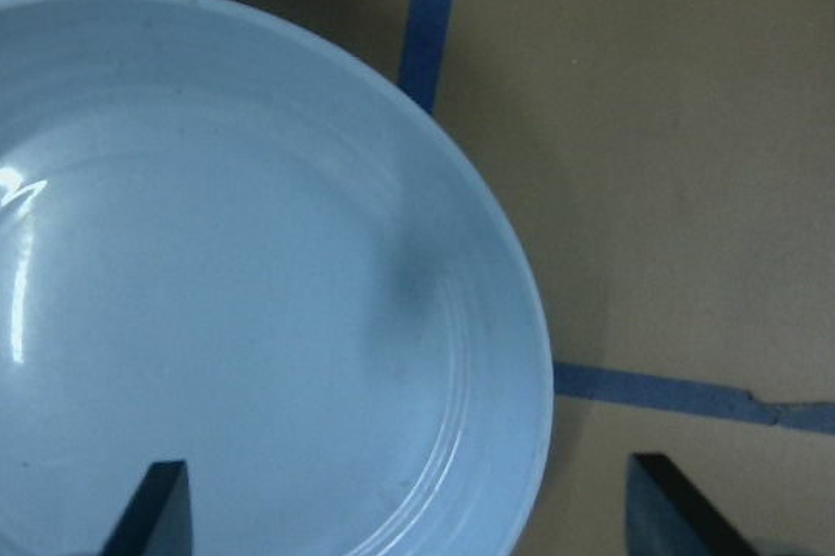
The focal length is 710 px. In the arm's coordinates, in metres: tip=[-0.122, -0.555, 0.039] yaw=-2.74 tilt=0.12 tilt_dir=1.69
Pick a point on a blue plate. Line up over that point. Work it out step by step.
Blue plate: at (159, 230)
Where the gripper would land: (400, 405)
Gap right in the image ≈ -0.062 m
Gap up in the image ≈ 0.049 m
Image right, in the arm's axes = (cos(yaw), sin(yaw)) = (cos(-2.74), sin(-2.74)) = (-0.920, -0.391)
Image up, in the arm's axes = (-sin(yaw), cos(yaw)) = (0.391, -0.920)
Move = gap right · image right + gap up · image up = -0.062 · (-0.920, -0.391) + 0.049 · (0.391, -0.920) = (0.076, -0.021) m
New position = tip + move = (-0.122, -0.555) + (0.076, -0.021) = (-0.046, -0.576) m
Distance to move = √(0.076² + (-0.021)²) = 0.079 m
Lined up already (within 0.02 m)? 0.079 ≥ 0.02, so no
